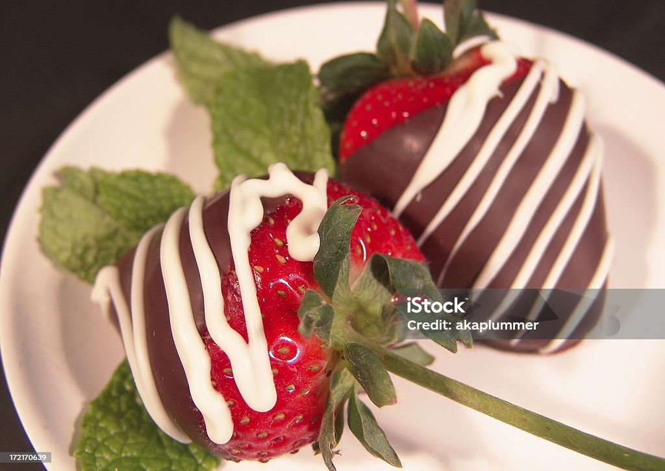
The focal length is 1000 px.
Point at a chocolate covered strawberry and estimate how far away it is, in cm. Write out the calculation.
Location: (245, 313)
Endpoints: (171, 433), (325, 174)
Span in pixels = √((325 - 171)² + (433 - 174)²) = 301 px
Real span ≈ 3.9 cm
Depth = focal length · real span / span in pixels = 1000 · 3.9 / 301 = 13.0 cm
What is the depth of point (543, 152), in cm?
14.8
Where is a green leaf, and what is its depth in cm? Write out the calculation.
Location: (104, 215)
Endpoints: (39, 241), (185, 184)
Span in pixels = √((185 - 39)² + (241 - 184)²) = 157 px
Real span ≈ 2.6 cm
Depth = focal length · real span / span in pixels = 1000 · 2.6 / 157 = 16.6 cm
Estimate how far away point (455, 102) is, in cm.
14.6
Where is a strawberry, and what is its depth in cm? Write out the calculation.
Location: (276, 313)
Endpoints: (180, 427), (361, 196)
Span in pixels = √((361 - 180)² + (427 - 196)²) = 293 px
Real span ≈ 3.8 cm
Depth = focal length · real span / span in pixels = 1000 · 3.8 / 293 = 13.0 cm
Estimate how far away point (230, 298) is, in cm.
12.6
